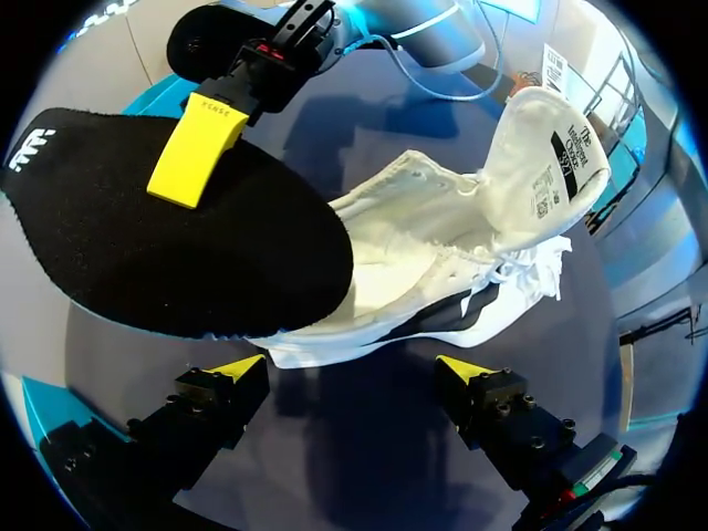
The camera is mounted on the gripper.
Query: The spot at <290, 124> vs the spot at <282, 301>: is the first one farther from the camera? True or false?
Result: true
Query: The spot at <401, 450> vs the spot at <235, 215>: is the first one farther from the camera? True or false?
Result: true
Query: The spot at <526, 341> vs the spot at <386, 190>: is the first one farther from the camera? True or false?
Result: true
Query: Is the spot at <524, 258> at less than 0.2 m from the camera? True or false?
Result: true
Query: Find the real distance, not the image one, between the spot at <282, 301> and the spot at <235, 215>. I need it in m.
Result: 0.036 m
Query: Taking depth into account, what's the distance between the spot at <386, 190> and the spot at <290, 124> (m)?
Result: 0.299 m
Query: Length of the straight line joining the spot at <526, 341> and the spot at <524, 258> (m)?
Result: 0.129 m
